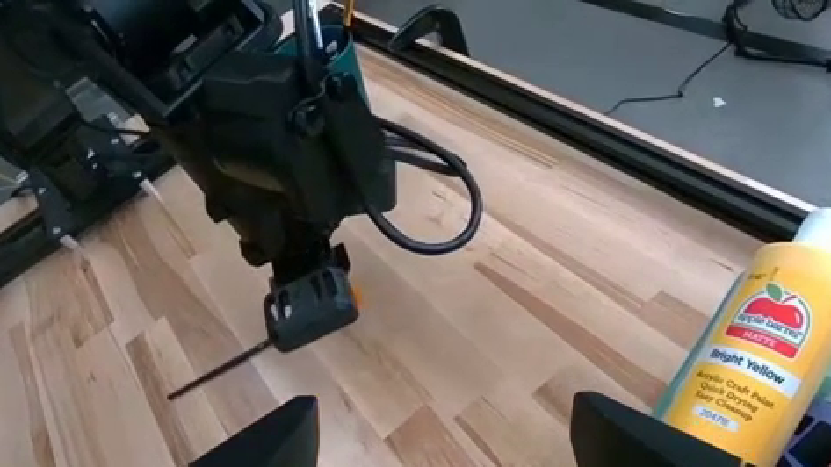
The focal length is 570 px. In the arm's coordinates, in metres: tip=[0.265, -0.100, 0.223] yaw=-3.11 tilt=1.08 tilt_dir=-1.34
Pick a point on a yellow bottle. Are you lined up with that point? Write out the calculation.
Yellow bottle: pixel (759, 343)
Going straight down, the gripper lands: below the image
Gap right in the image ≈ 0.100 m
Gap up in the image ≈ 0.090 m
Image right, in the arm's axes = (cos(yaw), sin(yaw)) = (cos(-3.11), sin(-3.11)) = (-1.000, -0.032)
Image up, in the arm's axes = (-sin(yaw), cos(yaw)) = (0.032, -1.000)
Move = gap right · image right + gap up · image up = 0.100 · (-1.000, -0.032) + 0.090 · (0.032, -1.000) = (-0.097, -0.093) m
New position = tip + move = (0.265, -0.100) + (-0.097, -0.093) = (0.168, -0.193) m
Distance to move = √((-0.097)² + (-0.093)²) = 0.134 m
Lined up (within 0.02 m)? 0.134 ≥ 0.02, so no
